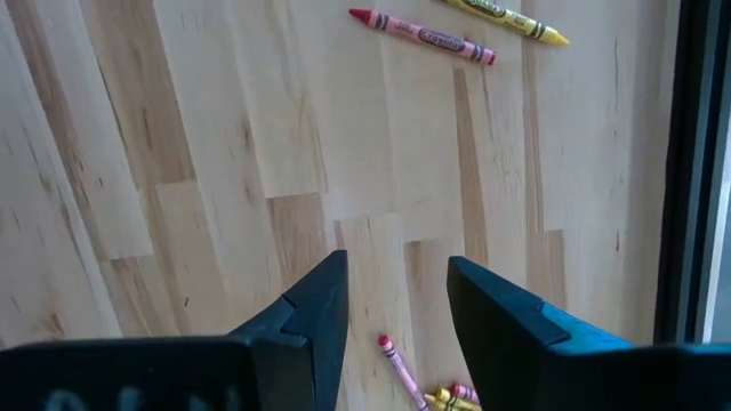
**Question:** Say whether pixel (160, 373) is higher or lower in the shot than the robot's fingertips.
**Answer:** lower

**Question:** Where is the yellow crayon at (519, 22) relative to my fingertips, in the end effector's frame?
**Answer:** right 7.9cm; up 8.2cm; forward 15.4cm

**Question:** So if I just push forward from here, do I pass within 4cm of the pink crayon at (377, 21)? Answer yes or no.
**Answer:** no

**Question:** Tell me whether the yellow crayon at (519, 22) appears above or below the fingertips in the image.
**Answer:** above

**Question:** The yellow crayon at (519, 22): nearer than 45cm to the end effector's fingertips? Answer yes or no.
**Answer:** yes

